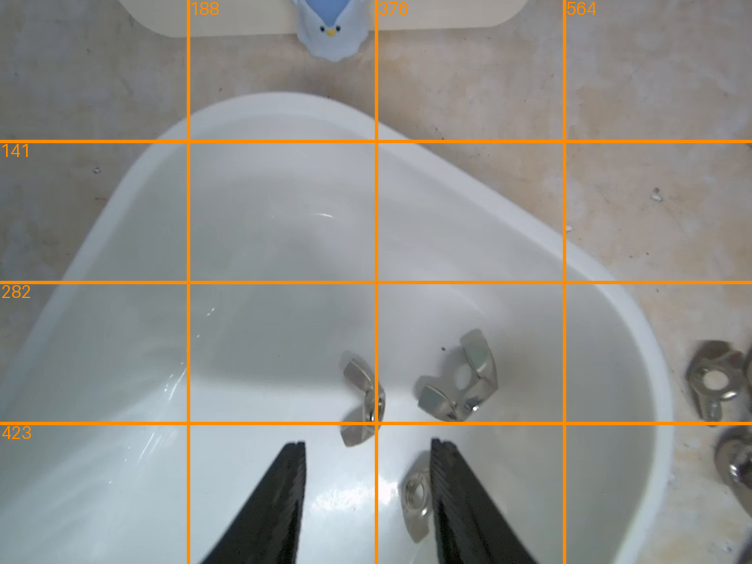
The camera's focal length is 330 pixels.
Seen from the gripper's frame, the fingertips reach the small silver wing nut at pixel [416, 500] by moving 17 mm right, 60 mm down and 23 mm forward.
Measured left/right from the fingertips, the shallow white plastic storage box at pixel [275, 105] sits 27 mm left.
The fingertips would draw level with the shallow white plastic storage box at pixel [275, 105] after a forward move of 34 mm.
